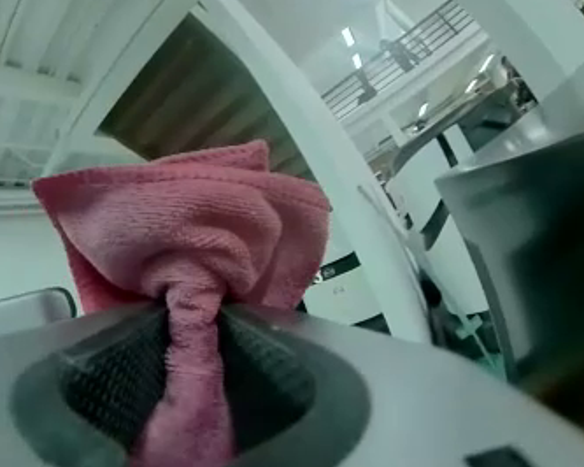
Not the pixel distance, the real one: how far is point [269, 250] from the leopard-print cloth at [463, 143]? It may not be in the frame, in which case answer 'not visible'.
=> not visible
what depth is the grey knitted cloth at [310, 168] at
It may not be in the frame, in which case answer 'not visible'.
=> not visible
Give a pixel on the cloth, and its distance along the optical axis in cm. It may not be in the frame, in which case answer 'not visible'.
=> [190, 227], 9 cm
